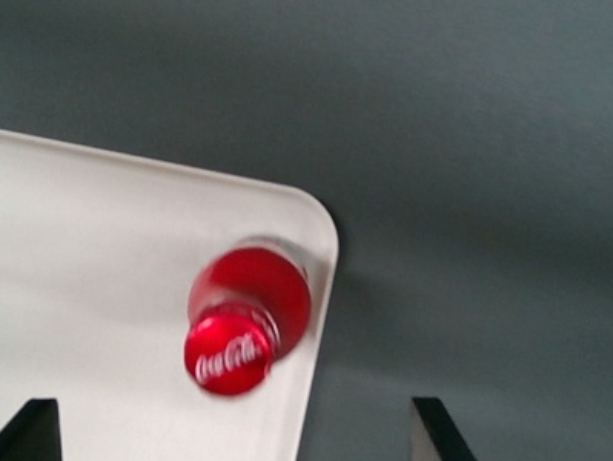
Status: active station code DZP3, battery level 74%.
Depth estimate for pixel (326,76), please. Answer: 36.0 cm.
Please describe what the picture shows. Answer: The picture shows a red-capped bottle with Coca-Cola lettering standing near the corner of a white tray on a dark grey surface, with the tips of a gripper visible at the lower edge.
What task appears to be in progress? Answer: The gripper appears to be either picking up an item or putting one down.
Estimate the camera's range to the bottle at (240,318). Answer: 20.4 cm.
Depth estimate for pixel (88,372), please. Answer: 35.8 cm.
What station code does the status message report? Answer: DZP3
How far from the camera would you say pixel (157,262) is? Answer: 35.8 cm.
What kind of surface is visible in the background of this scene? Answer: The background is a plain, dark grey surface.
